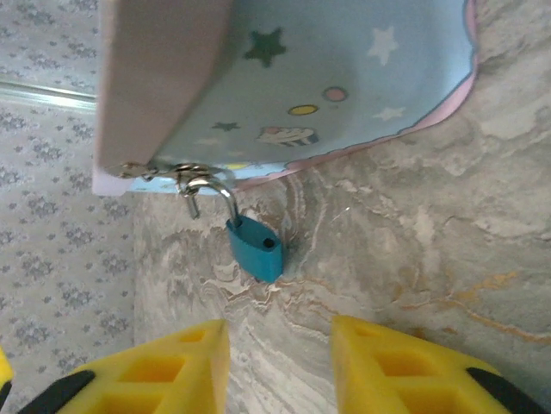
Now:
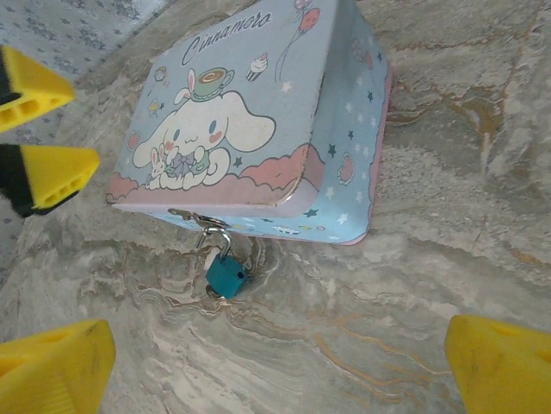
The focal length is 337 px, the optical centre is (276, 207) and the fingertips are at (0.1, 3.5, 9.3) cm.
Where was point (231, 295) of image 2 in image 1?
[273, 276]
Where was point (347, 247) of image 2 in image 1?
[436, 130]
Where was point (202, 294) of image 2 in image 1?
[250, 279]
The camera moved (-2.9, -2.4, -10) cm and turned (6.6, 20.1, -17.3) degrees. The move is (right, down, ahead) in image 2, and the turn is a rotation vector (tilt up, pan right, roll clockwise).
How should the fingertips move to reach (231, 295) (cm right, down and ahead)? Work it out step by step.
In image 1: (273, 276)
Lens distortion: small
With the camera's turn undone = (273, 276) rotated by (-6.6, -20.1, 17.3) degrees = (119, 301)
Disparity in x = 119 - 231 = -112 px
Pixels from centre = 119 - 276 = -157 px
Depth = (focal length * move right - pixels from centre * move ahead) / disparity = (337 * (-2.9) - (-157) * (-10)) / (-112) = (-977.3 - 1570) / (-112) = -2547.3 / (-112) = 22.7 cm
Right of the camera = (x - centre x) * depth / focal length = (231 - 276) * 22.7 / 337 = -3.0 cm
Down from the camera = (y - centre y) * depth / focal length = (295 - 207) * 22.7 / 337 = 5.9 cm
From the fingertips = (right, down, depth) - fingertips = (-3.0, 5.9, 22.7) - (0.1, 3.5, 9.3) = (-3.1, 2.4, 13.4) cm
Would the fingertips close on that exact spot? no
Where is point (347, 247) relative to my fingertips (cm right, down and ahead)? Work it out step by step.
In image 1: (436, 130)
Lens distortion: small
With the camera's turn undone = (436, 130) rotated by (-6.6, -20.1, 17.3) degrees = (316, 204)
Disparity in y = 204 - 247 = -43 px
Pixels from centre = 204 - 207 = -3 px
Depth = (focal length * move down - pixels from centre * move ahead) / disparity = (337 * (-2.4) - (-3) * (-10)) / (-43) = (-808.8 - 30) / (-43) = -838.8 / (-43) = 19.5 cm
Right of the camera = (x - centre x) * depth / focal length = (347 - 276) * 19.5 / 337 = 4.1 cm
Down from the camera = (y - centre y) * depth / focal length = (247 - 207) * 19.5 / 337 = 2.3 cm
From the fingertips = (right, down, depth) - fingertips = (4.1, 2.3, 19.5) - (0.1, 3.5, 9.3) = (4.0, -1.2, 10.2) cm
Would the fingertips close on that exact spot? no
